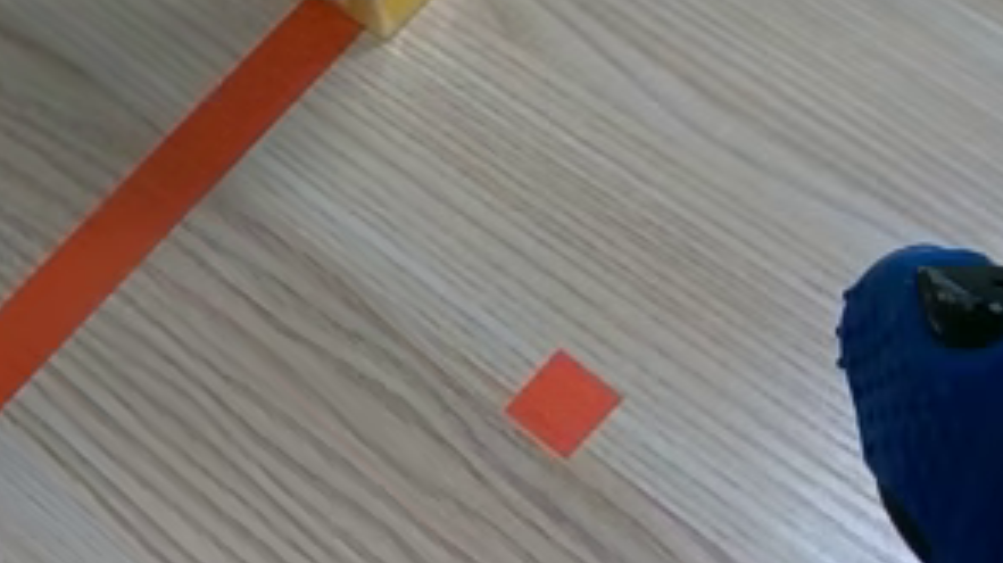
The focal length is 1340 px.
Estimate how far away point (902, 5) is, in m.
0.353
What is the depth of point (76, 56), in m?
0.367
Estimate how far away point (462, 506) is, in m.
0.309
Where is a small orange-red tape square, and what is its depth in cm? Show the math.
Pixel: (564, 400)
Edge pixels: (536, 435), (590, 373)
Size in pixels = sqrt((590 - 536)**2 + (435 - 373)**2) = 82 px
Physical size ~ 2.0 cm
Distance = focal length * physical size / size in pixels = 1340 * 2.0 / 82 = 32.7 cm
